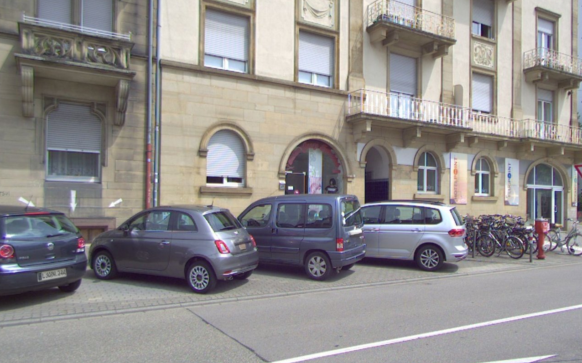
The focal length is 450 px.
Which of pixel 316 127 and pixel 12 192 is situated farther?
pixel 316 127

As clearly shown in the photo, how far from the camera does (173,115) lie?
14107 mm

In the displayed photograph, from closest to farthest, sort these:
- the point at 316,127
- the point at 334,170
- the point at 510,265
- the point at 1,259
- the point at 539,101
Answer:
the point at 1,259 < the point at 510,265 < the point at 316,127 < the point at 334,170 < the point at 539,101

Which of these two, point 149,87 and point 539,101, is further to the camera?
point 539,101

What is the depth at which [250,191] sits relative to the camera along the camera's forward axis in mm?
15262

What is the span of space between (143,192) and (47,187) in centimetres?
248

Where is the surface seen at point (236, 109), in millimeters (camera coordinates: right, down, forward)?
(-1818, -2280, 15097)

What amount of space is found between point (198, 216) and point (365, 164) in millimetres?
12586

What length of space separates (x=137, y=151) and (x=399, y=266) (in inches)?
323

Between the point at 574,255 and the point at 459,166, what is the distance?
7.43 meters

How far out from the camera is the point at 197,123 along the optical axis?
1444 centimetres

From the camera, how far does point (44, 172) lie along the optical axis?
12.6 metres

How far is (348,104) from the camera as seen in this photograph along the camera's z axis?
1718cm

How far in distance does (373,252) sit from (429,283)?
245 centimetres

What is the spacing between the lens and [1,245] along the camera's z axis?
6.65 meters

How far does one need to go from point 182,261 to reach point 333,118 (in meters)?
10.2

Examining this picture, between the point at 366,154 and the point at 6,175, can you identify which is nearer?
the point at 6,175

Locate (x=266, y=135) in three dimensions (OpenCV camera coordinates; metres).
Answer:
(-0.84, -1.54, 15.66)

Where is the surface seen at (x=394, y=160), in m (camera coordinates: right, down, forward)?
(4.25, -0.82, 18.33)

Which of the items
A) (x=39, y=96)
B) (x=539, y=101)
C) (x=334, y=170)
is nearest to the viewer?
(x=39, y=96)

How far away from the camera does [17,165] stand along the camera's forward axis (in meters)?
12.1

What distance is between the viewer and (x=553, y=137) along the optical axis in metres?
22.3

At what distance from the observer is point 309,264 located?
957 centimetres
